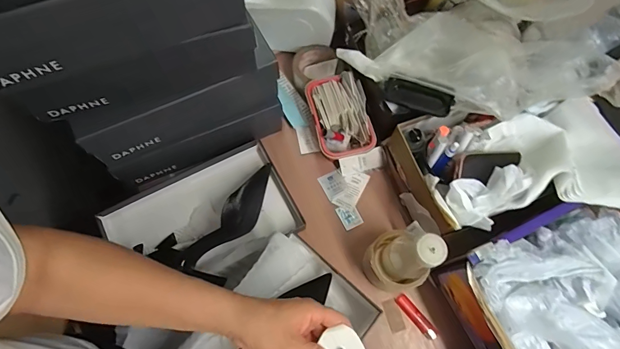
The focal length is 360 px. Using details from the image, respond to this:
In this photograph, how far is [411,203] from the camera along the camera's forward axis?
0.597 m

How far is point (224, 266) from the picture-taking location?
56.4cm

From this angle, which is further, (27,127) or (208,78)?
(27,127)

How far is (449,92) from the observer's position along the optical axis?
0.553 m

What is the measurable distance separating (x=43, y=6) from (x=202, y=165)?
13.77 inches

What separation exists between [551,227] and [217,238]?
53.0cm

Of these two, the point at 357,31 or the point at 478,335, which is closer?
the point at 478,335

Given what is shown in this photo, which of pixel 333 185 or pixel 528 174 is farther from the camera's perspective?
pixel 333 185

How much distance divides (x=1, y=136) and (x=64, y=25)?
4.887 feet

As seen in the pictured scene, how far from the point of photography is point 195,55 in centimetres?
45.3

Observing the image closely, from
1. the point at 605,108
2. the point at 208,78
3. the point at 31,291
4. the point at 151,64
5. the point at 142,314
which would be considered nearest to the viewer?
the point at 31,291

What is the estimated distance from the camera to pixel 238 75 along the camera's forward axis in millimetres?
522

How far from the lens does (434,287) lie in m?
0.616

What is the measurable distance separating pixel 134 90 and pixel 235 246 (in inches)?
10.99

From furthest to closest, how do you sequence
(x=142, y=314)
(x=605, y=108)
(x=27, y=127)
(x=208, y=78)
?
(x=27, y=127) > (x=605, y=108) > (x=208, y=78) > (x=142, y=314)

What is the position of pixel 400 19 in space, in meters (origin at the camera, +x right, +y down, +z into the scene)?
(0.161, -0.275, 0.635)

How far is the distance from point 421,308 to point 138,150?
0.535 meters

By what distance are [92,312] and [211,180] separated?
0.346 meters

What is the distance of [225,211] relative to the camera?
0.559m

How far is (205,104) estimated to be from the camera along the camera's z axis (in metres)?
0.544

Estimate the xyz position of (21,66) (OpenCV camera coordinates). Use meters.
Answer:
(-0.293, -0.110, 0.363)

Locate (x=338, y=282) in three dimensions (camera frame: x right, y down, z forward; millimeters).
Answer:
(46, 178, 588)

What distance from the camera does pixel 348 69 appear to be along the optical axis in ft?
2.143
